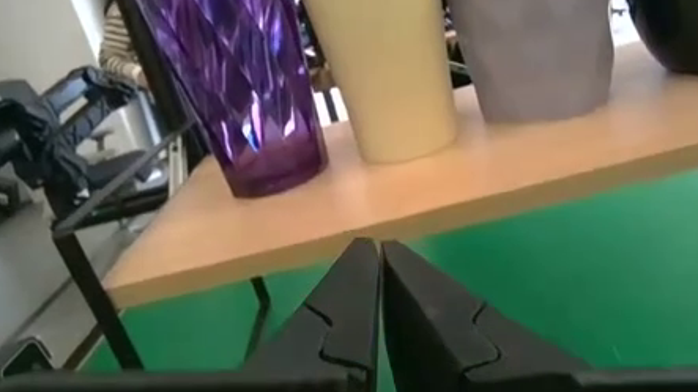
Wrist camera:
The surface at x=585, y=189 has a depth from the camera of 8.4 inches.
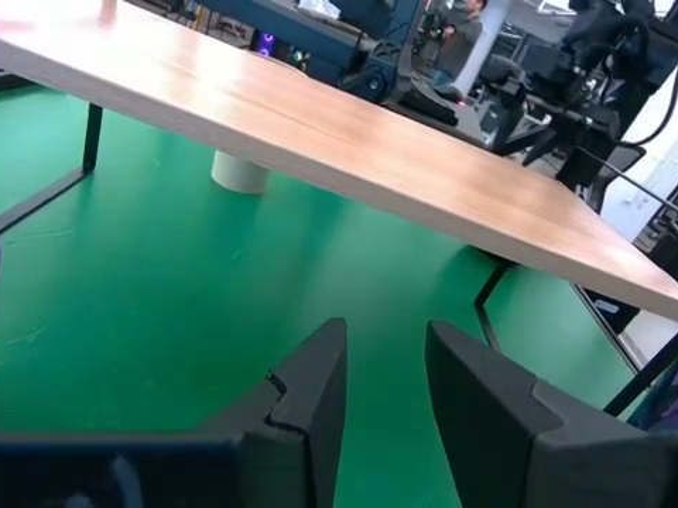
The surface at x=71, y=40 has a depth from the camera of 9.6 inches.
